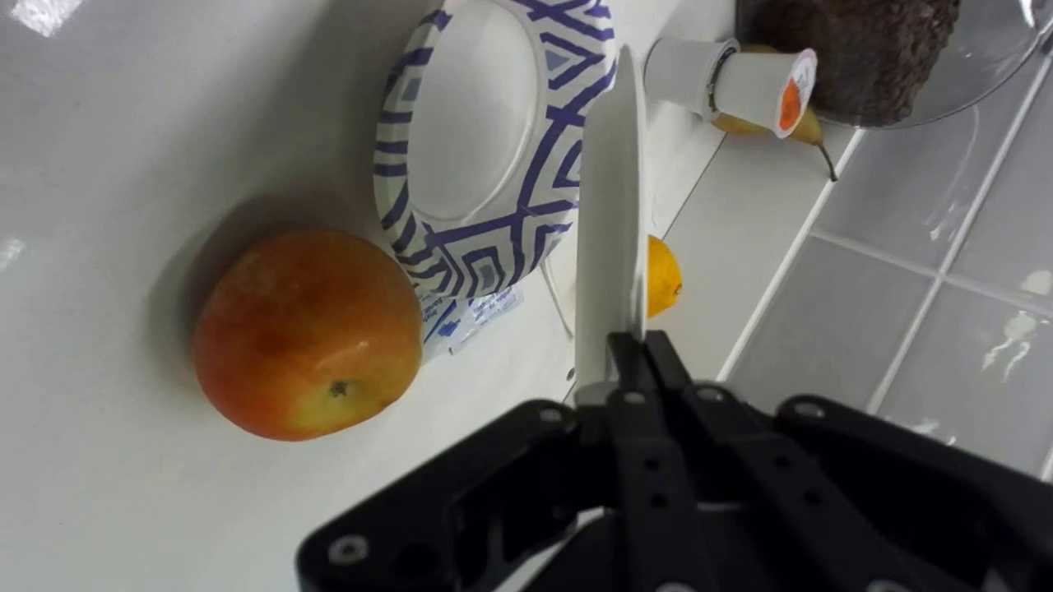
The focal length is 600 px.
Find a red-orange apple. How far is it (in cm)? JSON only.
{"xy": [308, 337], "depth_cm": 19.6}
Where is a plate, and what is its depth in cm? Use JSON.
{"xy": [559, 164], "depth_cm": 34.0}
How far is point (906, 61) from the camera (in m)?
0.423
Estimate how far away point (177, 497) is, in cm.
24.5
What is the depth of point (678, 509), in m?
0.086
